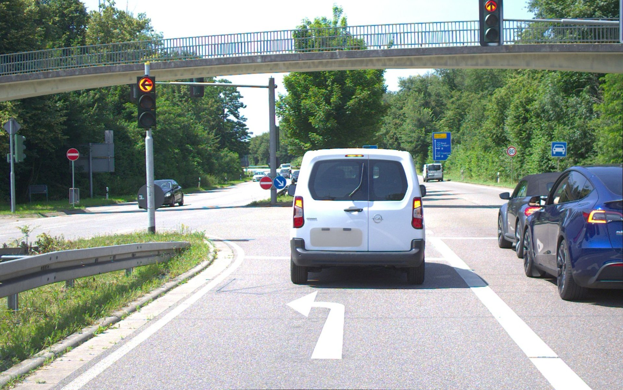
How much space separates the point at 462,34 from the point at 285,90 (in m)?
8.49

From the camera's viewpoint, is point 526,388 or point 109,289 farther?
point 109,289

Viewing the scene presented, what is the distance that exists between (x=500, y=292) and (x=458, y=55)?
3131 centimetres

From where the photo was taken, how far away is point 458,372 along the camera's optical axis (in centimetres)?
850

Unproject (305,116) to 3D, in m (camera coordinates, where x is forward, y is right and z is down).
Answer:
(56.62, -0.20, -3.75)

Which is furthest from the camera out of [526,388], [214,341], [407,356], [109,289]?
[109,289]

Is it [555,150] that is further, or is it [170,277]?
[555,150]

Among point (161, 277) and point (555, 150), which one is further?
point (555, 150)

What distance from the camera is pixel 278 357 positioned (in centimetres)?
901

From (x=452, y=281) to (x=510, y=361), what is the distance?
642cm

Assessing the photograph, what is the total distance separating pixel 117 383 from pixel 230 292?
594 cm

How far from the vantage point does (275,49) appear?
46.2 metres

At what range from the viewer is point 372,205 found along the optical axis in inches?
562

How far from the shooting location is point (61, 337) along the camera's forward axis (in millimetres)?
9429

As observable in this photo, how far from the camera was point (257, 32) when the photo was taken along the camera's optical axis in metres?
46.7

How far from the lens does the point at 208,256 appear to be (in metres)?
18.1

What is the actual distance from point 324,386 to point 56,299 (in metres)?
4.66

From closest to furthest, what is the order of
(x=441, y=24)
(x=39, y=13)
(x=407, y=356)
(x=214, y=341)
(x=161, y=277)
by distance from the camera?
(x=407, y=356) < (x=214, y=341) < (x=161, y=277) < (x=441, y=24) < (x=39, y=13)

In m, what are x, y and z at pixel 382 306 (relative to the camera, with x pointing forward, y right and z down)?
(12.64, 0.83, 1.30)

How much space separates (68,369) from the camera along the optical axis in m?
8.50

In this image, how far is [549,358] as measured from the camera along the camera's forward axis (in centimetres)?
916

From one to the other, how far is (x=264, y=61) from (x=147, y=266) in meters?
32.4

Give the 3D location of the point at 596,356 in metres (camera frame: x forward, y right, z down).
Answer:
(9.27, 2.40, 1.37)
